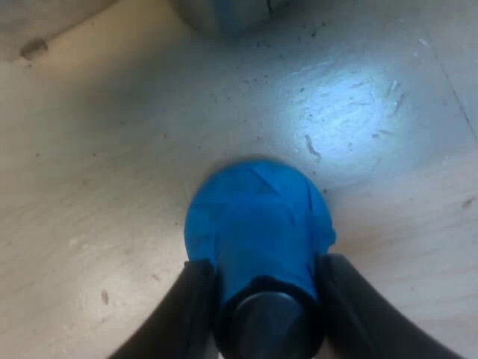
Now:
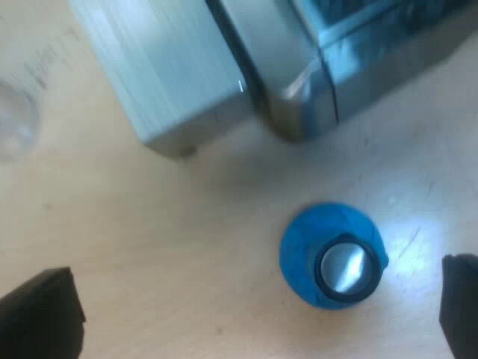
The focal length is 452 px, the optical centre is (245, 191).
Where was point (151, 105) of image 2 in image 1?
out of view
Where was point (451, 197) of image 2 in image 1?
[425, 116]
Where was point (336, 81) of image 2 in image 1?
out of view
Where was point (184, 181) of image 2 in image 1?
[32, 95]
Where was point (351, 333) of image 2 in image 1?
hidden
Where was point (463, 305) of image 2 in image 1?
on the gripper
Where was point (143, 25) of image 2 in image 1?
out of view
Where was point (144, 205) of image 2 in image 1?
out of view
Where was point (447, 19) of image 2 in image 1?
out of view
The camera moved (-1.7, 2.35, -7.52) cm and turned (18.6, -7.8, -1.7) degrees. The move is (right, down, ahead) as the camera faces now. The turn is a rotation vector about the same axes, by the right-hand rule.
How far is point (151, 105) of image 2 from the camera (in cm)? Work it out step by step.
In image 1: out of view, so can't triangulate
Depth by eye ≈ 18.9 cm
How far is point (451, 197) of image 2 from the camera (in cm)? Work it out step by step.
In image 1: (425, 116)
Lens distortion: small
Corrected for the turn = (425, 116) rotated by (-18.6, 7.8, 1.7) degrees = (502, 271)
Disparity in y = 271 - 197 = 74 px
Pixels from centre = 271 - 191 = 80 px
Depth = (focal length * move down - pixels from centre * move ahead) / disparity = (452 * 2.35 - 80 * (-7.52)) / 74 = (1062.2 - (-601.6)) / 74 = 1663.8 / 74 = 22.5 cm
